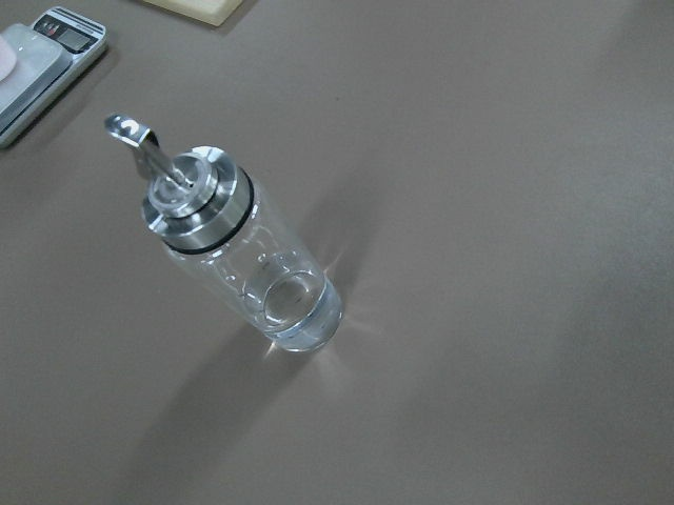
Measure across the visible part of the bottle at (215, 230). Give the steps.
Actual size ≈ 5.7 cm
Endpoints: (182, 268), (258, 183)
Size in the image = √((258 − 182)² + (268 − 183)²) = 114 px
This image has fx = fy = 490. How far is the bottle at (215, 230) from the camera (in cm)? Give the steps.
Distance = focal length × actual size / size in the image = 490 × 5.7 / 114 = 24.5 cm
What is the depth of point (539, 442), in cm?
28.9
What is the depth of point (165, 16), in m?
0.602
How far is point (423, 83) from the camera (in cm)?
43.8
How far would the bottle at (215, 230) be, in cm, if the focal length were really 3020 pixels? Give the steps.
Distance = focal length × actual size / size in the image = 3020 × 5.7 / 114 = 151.0 cm
